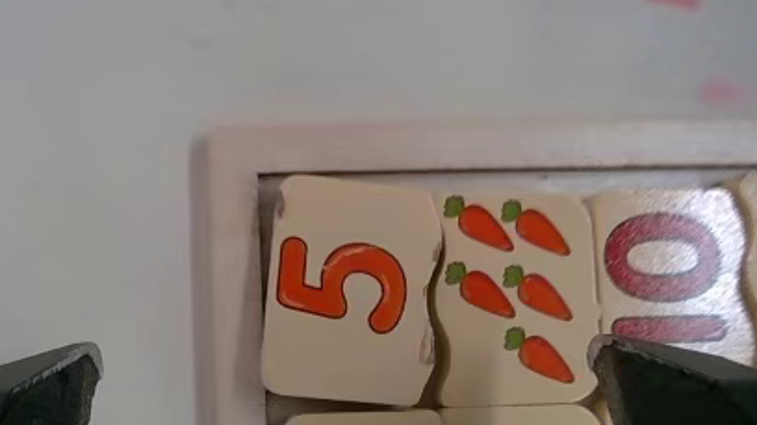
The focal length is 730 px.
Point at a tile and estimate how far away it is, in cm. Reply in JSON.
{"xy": [357, 244], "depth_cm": 12.2}
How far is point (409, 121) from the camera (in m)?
0.13
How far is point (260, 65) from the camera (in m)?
0.13
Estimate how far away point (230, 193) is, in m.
0.12
